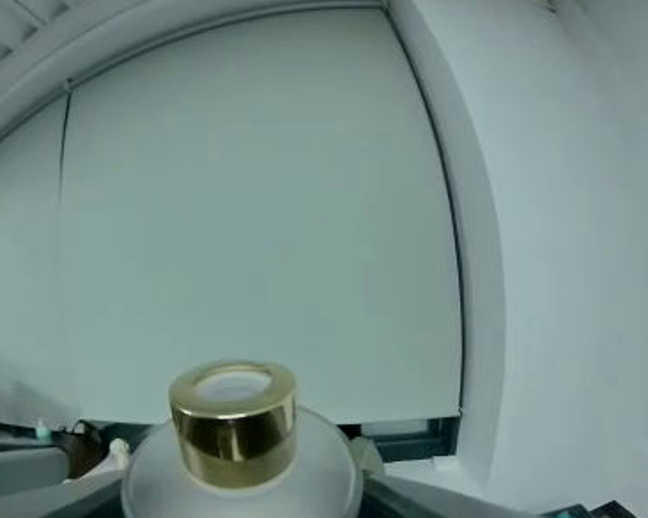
How far back from the lens is the spot at (130,207)?
Options: 39 inches | 66 inches
Answer: 39 inches
depth from camera for the spot at (406,213)
Options: 63 inches | 42 inches
Answer: 42 inches
What's the z-distance of the spot at (128,101) from the camera?
Options: 43 inches | 21 inches | 11 inches
Answer: 43 inches
State how much farther from the camera the spot at (408,135) is than the spot at (163,336).
Options: 9 inches | 5 inches | 2 inches
Answer: 9 inches
Tell me the distance from the viewpoint to the spot at (231,304).
Options: 21 inches | 68 inches | 37 inches
Answer: 37 inches
